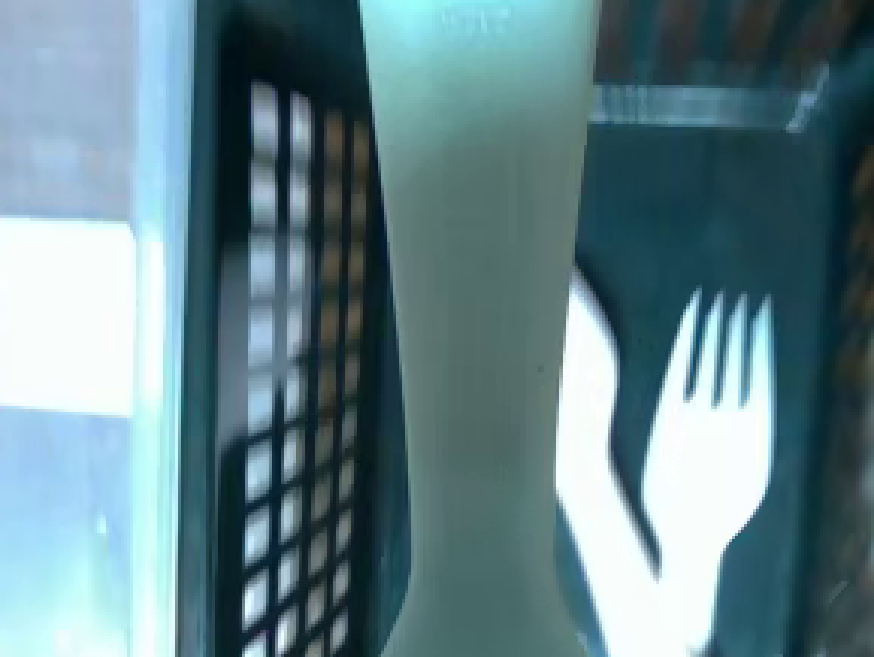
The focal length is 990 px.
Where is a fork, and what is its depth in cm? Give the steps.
Pixel: (709, 458)
Edge pixels: (677, 624), (742, 294)
Span in the image = √((742 − 677)² + (624 − 294)²) = 336 px
Actual span ≈ 8.0 cm
Depth = focal length × actual span ÷ span in the image = 990 × 8.0 ÷ 336 = 23.6 cm
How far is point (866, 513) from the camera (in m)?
0.228
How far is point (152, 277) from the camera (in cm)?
24.9
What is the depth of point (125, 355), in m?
0.253
